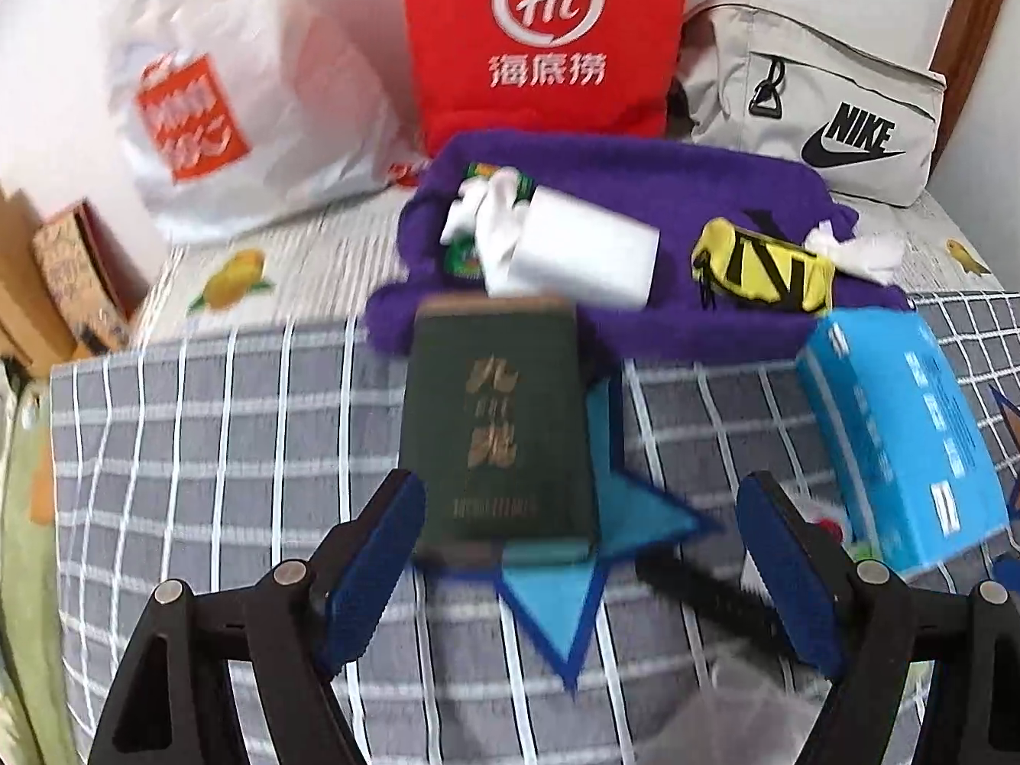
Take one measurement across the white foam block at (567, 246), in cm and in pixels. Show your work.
Actual span: about 7.9 cm
Edge pixels: (521, 231), (652, 275)
Apparent span = sqrt((652 - 521)^2 + (275 - 231)^2) = 138 px
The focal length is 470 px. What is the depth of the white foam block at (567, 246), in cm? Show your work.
Depth = focal length * actual span / apparent span = 470 * 7.9 / 138 = 26.9 cm
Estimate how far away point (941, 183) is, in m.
0.568
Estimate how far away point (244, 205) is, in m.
0.294
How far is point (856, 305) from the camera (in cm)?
30.5
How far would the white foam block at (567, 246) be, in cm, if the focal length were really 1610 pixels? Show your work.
Depth = focal length * actual span / apparent span = 1610 * 7.9 / 138 = 92.2 cm
